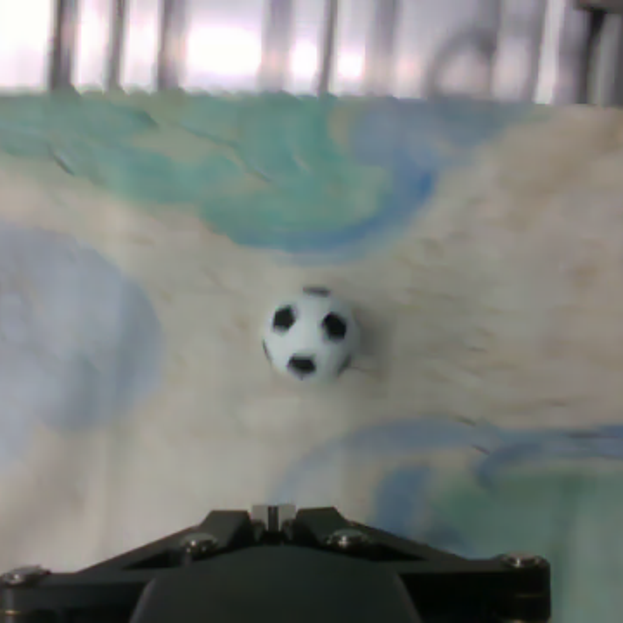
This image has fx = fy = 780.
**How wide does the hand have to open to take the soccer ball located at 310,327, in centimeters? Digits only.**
3.6

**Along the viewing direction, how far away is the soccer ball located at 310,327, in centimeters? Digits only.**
29.2

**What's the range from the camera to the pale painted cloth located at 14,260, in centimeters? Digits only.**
30.5

